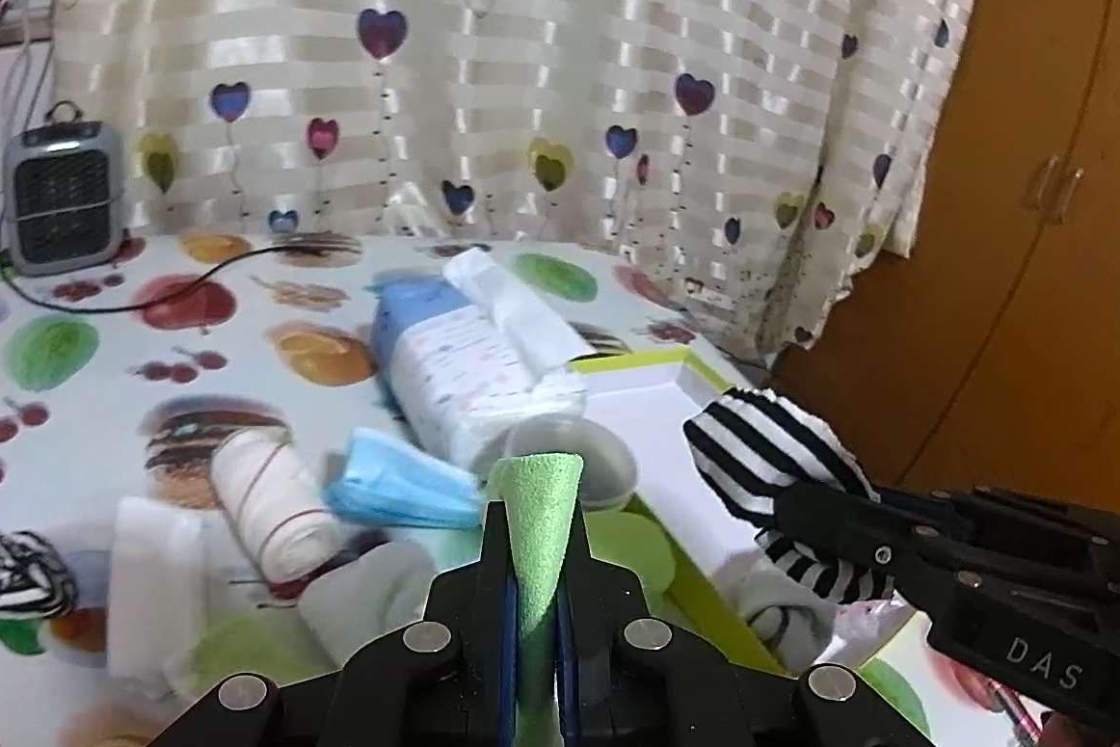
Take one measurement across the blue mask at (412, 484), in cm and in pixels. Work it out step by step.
True size ≈ 4.1 cm
Edge pixels: (392, 526), (428, 455)
Apparent size = √((428 − 392)² + (526 − 455)²) = 80 px
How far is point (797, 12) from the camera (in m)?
0.730
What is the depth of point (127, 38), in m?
0.444
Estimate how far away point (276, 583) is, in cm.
25.5
